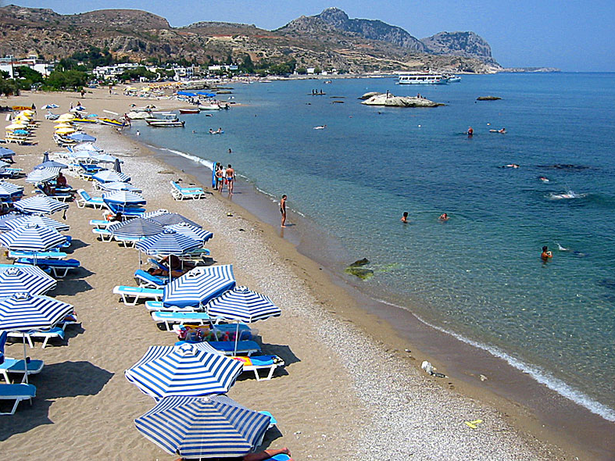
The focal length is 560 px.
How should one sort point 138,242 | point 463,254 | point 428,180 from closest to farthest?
point 138,242
point 463,254
point 428,180

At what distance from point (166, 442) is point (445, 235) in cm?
1784

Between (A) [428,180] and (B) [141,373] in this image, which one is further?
(A) [428,180]

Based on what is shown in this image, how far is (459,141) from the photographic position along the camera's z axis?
54625 mm

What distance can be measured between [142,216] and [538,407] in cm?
1466

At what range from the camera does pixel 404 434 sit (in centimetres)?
1000

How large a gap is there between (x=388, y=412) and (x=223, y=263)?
357 inches

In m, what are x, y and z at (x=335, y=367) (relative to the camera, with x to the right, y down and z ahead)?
(0.62, 3.02, 12.34)

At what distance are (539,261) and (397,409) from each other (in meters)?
11.9

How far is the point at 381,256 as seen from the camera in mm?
20518

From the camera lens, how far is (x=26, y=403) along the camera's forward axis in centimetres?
1002

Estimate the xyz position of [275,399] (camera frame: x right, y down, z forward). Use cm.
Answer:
(-62, 327, 1081)

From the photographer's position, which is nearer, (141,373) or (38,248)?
(141,373)

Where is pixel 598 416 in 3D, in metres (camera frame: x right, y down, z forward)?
(5.94, 3.78, 11.44)

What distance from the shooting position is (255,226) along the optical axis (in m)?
23.6

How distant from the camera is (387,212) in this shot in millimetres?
26869

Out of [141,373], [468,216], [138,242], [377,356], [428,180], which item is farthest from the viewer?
[428,180]

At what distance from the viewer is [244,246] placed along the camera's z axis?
2049 cm

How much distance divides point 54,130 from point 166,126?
14.1 m

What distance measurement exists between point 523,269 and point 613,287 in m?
2.76

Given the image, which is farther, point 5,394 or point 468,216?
point 468,216

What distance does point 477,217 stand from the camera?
26.5 meters

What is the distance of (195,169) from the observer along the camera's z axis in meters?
36.6
